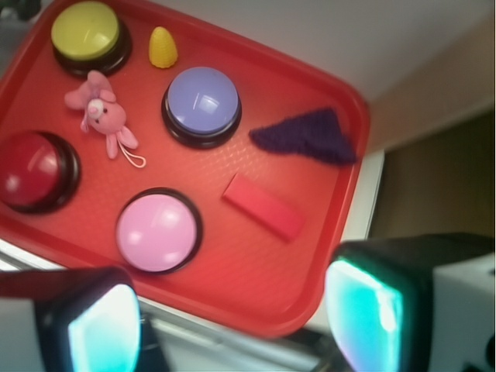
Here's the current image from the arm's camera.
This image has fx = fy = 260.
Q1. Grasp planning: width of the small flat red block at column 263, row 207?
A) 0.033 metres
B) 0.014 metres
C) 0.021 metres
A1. A)

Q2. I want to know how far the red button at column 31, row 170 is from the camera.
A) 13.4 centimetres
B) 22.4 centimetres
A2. B)

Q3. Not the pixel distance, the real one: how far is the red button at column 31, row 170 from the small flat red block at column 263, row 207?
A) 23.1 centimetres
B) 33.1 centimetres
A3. A)

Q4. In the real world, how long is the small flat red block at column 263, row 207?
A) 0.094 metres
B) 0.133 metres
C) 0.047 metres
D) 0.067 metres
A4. A)

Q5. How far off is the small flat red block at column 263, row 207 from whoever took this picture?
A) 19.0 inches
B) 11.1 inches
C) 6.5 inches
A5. B)

